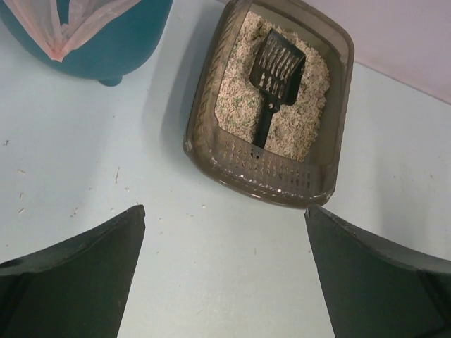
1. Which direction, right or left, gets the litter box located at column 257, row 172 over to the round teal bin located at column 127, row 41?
left
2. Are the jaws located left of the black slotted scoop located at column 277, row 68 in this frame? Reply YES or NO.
YES
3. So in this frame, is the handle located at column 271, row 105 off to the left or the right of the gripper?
right
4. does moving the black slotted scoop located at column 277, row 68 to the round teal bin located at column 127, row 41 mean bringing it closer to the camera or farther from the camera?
closer
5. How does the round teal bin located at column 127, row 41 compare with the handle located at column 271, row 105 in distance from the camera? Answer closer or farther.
closer
